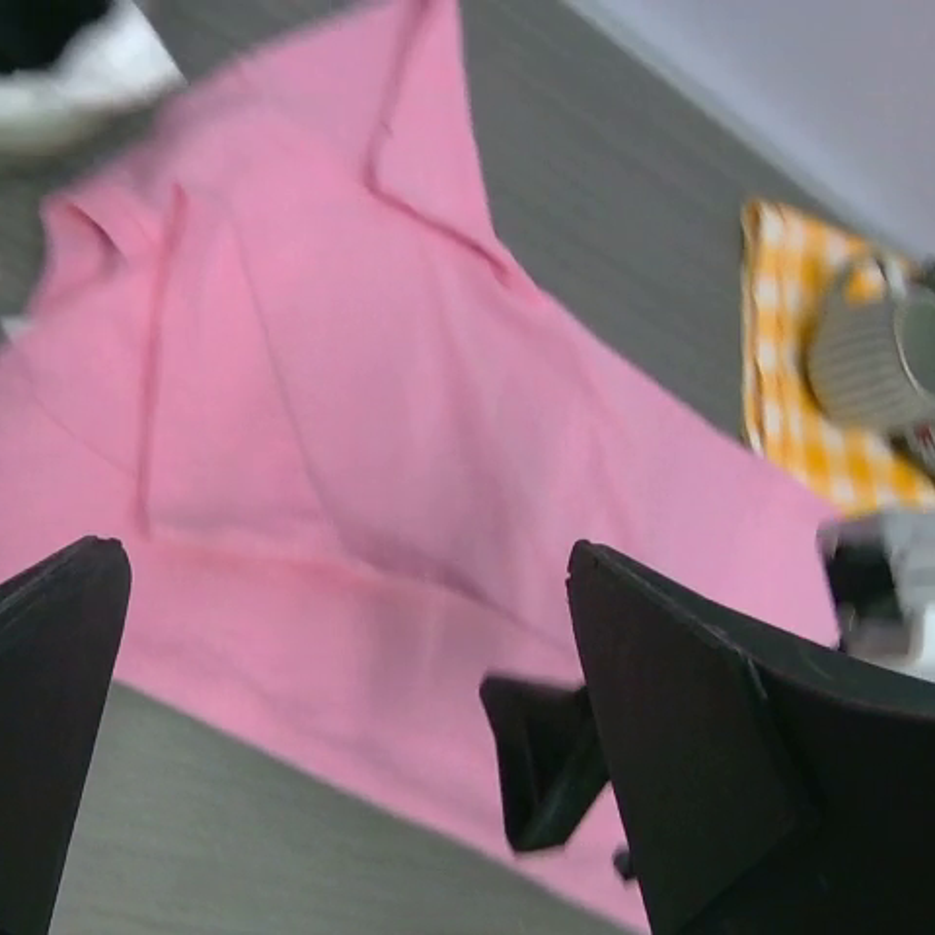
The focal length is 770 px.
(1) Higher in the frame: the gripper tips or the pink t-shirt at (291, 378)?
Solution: the pink t-shirt at (291, 378)
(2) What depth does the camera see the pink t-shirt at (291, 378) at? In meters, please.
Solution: 0.410
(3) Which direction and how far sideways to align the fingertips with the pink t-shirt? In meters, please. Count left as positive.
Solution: 0.034
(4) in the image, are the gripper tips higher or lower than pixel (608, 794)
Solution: higher
